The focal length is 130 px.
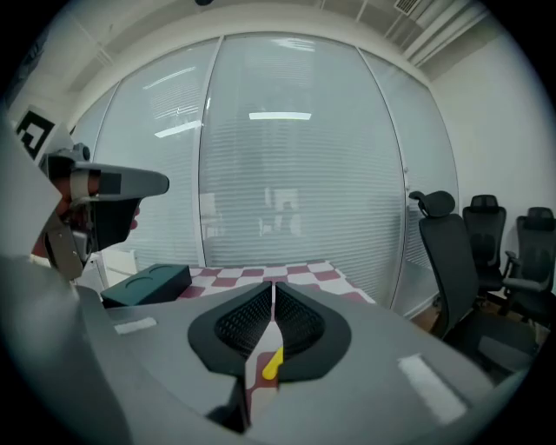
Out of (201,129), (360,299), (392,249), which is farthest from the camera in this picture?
(392,249)

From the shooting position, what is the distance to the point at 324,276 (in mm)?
396

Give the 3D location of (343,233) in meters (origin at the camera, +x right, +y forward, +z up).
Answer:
(0.297, 0.550, -0.061)

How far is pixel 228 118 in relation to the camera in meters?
0.486

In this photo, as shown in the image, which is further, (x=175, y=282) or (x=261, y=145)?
(x=261, y=145)

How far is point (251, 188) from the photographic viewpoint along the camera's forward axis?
517 millimetres

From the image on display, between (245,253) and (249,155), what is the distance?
412mm

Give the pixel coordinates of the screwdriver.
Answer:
(271, 364)

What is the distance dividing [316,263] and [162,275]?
1.752ft

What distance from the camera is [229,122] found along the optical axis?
0.489 m

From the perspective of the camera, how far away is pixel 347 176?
52.9cm

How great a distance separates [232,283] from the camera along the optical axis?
1.274 ft

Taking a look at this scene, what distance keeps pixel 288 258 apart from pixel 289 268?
0.070 metres

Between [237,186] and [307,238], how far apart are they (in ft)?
1.183

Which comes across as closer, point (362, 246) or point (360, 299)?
point (360, 299)

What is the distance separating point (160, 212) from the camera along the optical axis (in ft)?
1.634

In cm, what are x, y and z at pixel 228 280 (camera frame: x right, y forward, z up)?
(-16.8, 41.1, -20.7)

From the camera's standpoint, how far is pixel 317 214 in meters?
0.537

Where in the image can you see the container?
(147, 284)
